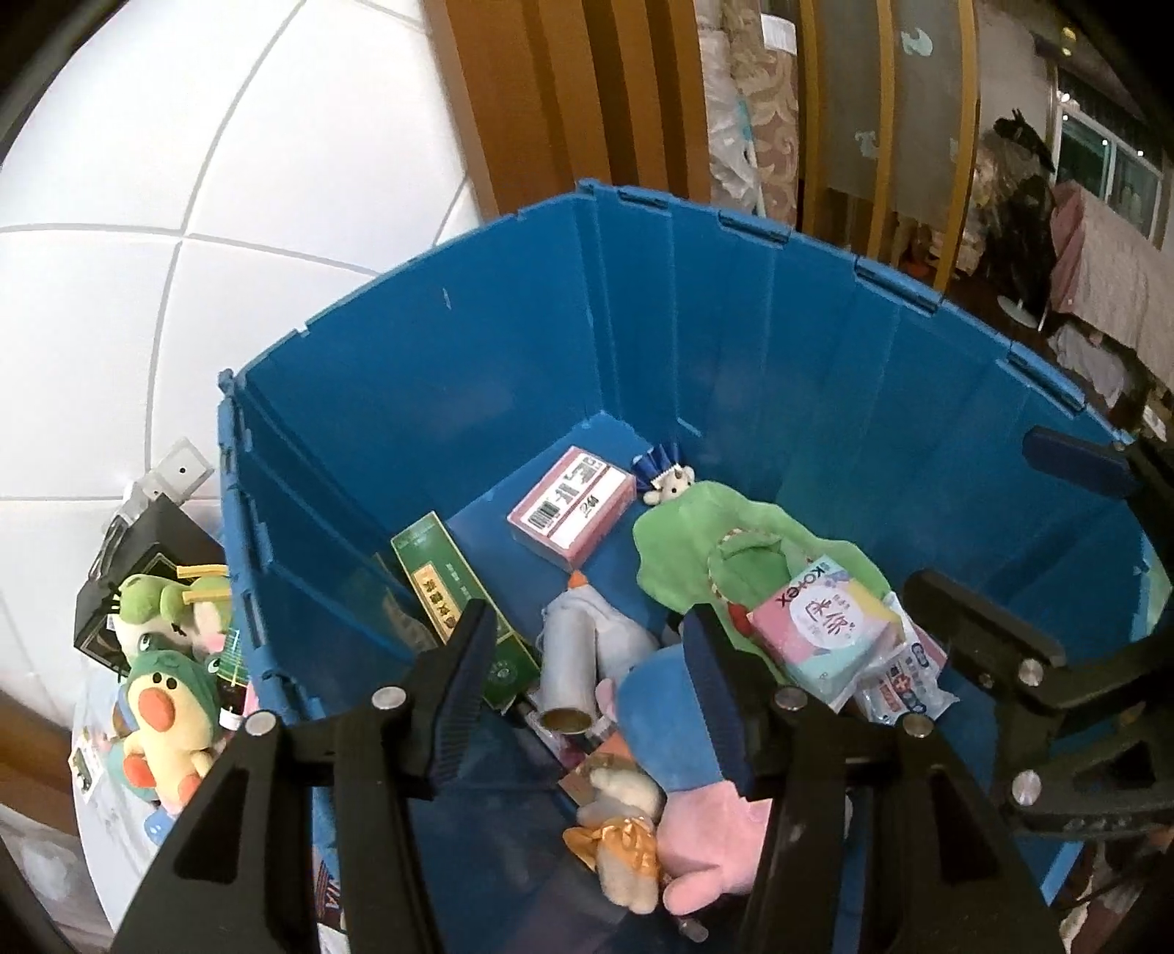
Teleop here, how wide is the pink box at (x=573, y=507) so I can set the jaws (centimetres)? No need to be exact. approx. 11 cm
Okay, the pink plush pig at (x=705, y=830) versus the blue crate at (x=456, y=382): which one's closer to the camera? the pink plush pig
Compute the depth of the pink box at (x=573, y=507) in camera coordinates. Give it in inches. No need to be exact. approx. 18 in
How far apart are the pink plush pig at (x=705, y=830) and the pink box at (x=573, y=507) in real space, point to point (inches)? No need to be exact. approx. 13 in
